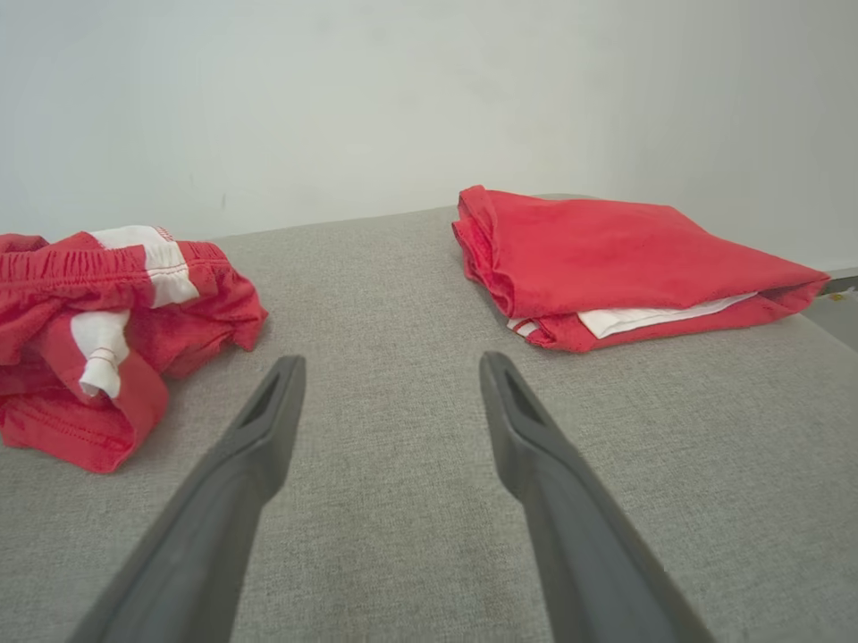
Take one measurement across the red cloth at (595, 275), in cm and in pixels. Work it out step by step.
Actual size ≈ 22.3 cm
Edge pixels: (464, 262), (812, 299)
Apparent size = √((812 - 464)² + (299 - 262)²) = 350 px
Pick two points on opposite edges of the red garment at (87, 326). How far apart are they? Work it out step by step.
Actual size ≈ 13.3 cm
Edge pixels: (23, 445), (142, 226)
Apparent size = √((142 - 23)² + (445 - 226)²) = 249 px
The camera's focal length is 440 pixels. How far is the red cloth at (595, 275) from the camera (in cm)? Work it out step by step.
Distance from the camera = focal length · actual size / apparent size = 440 · 22.3 / 350 = 28.0 cm
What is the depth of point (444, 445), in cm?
21.5
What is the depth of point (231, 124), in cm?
55.7
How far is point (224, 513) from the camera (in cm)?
6.9
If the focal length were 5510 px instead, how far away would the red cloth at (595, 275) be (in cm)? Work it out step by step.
Distance from the camera = focal length · actual size / apparent size = 5510 · 22.3 / 350 = 351.1 cm
